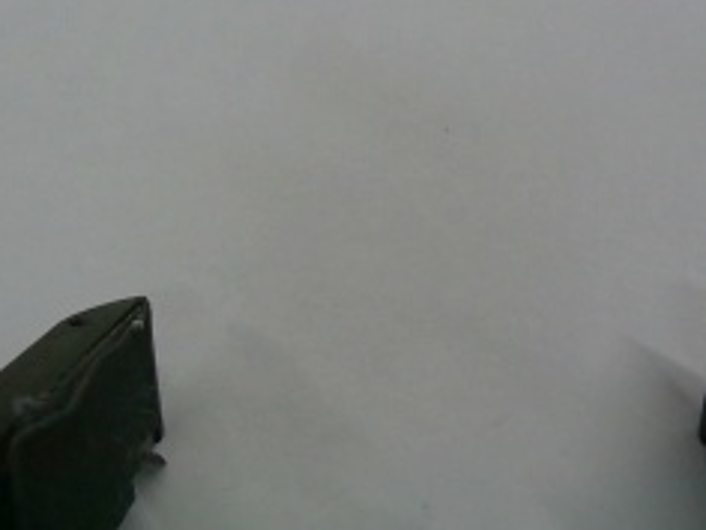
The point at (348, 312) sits 11cm from the camera.
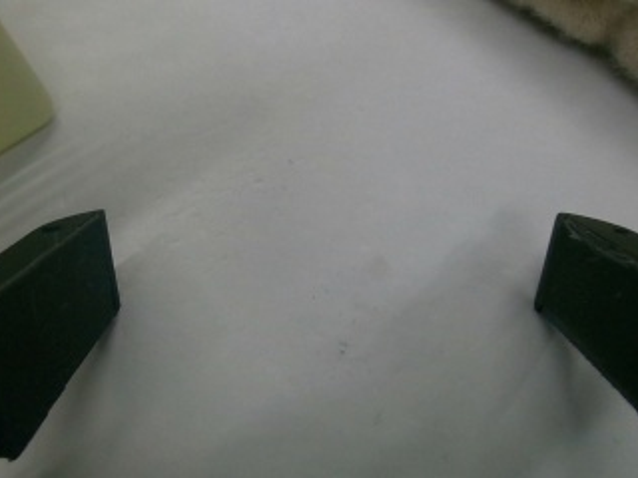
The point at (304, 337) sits 9cm from the camera.
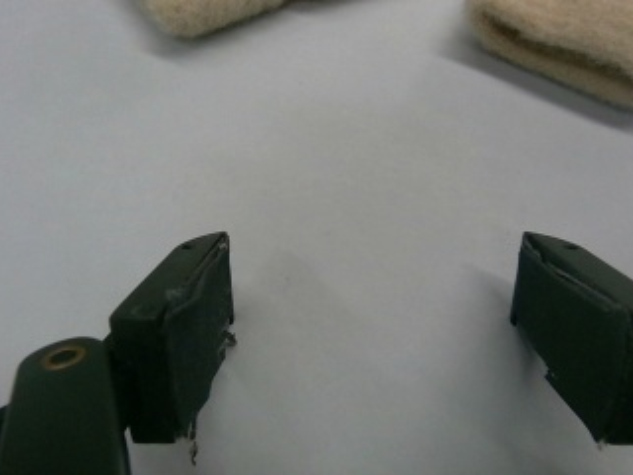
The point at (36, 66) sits 15cm from the camera.
